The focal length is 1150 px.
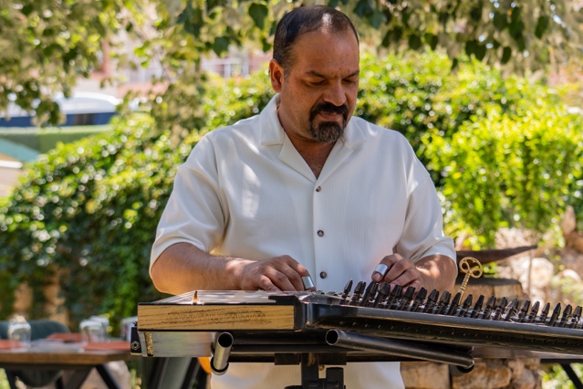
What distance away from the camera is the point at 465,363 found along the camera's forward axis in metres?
2.07

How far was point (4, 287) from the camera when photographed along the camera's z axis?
12.0 m

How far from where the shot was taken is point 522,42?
6553mm

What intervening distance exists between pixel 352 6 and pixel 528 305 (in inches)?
154

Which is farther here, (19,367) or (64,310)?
(64,310)

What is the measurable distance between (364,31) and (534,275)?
343 centimetres

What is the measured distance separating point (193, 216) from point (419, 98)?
8128 millimetres

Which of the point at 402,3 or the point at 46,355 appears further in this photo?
the point at 402,3

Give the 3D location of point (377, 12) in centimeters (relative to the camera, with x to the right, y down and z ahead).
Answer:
(43, -91, 578)

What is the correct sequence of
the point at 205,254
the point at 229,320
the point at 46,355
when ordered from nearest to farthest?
the point at 229,320
the point at 205,254
the point at 46,355

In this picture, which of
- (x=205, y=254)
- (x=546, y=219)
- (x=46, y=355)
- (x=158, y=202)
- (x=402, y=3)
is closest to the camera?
(x=205, y=254)

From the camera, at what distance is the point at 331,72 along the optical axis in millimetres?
2433

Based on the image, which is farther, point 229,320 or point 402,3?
point 402,3

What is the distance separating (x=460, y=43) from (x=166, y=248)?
479 centimetres

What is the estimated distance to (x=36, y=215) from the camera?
11923 mm

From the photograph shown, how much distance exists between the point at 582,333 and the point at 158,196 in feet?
30.3

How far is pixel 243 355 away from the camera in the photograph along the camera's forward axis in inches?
80.1

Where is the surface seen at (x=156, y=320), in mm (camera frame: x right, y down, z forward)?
(-226, 212, 1922)

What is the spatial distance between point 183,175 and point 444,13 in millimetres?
4517

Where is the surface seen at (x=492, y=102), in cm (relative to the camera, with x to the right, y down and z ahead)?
(179, -82, 1026)

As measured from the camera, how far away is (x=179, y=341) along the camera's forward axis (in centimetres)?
196

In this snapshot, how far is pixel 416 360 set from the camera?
6.62 feet

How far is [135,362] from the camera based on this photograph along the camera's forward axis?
9470 millimetres
